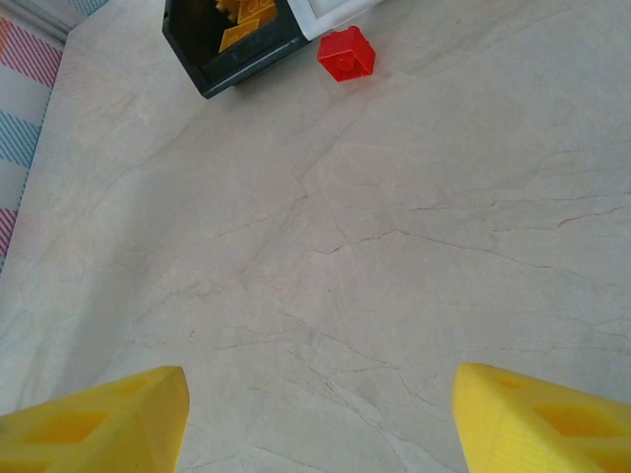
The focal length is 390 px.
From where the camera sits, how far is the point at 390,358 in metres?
0.236

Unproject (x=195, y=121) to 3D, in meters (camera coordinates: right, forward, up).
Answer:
(-0.130, 0.422, 0.124)

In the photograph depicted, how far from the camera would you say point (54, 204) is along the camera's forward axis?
591 millimetres

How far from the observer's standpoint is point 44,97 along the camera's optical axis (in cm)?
77.2

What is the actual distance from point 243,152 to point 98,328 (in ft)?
0.861

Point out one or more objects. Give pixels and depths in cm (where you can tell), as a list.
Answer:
- white bin (341, 11)
- black bin (247, 64): 33.6 cm

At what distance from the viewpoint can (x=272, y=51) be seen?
0.322m

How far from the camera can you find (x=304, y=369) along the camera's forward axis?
0.882 ft

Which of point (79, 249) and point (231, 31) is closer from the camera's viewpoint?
point (231, 31)

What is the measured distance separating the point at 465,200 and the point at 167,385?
0.201 meters

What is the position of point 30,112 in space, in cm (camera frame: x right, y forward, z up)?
(-55.4, 75.0, 24.2)

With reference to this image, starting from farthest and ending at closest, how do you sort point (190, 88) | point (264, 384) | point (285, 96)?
1. point (190, 88)
2. point (285, 96)
3. point (264, 384)

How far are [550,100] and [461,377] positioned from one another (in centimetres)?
19.9

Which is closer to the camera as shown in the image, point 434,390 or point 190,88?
point 434,390

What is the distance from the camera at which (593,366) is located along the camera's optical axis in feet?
0.594

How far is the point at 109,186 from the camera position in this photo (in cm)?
50.1

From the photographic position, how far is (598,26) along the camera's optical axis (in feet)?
0.710

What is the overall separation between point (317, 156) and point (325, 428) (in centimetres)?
19.6
